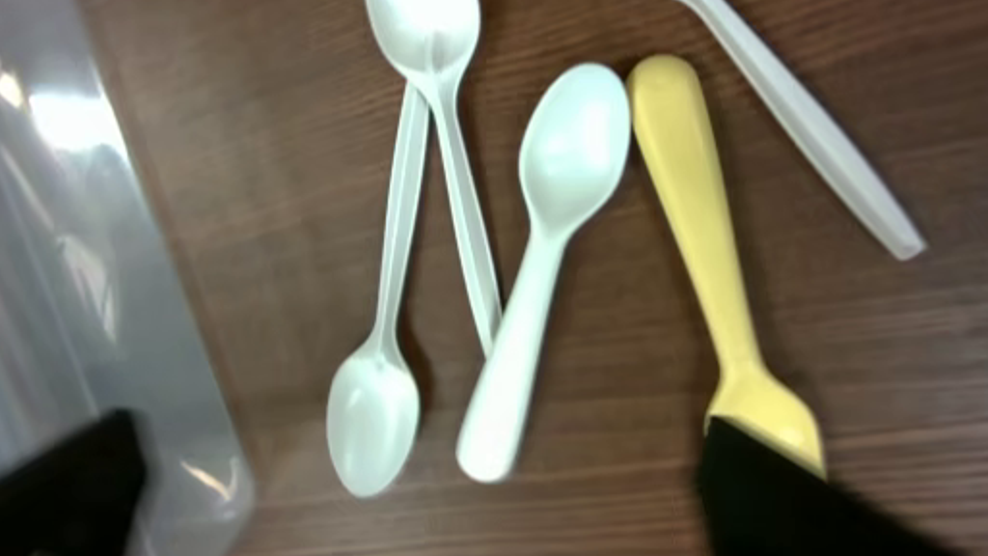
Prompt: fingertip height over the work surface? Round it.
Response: 13 cm.

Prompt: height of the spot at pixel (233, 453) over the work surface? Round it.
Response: 0 cm.

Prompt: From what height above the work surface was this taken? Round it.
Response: 22 cm.

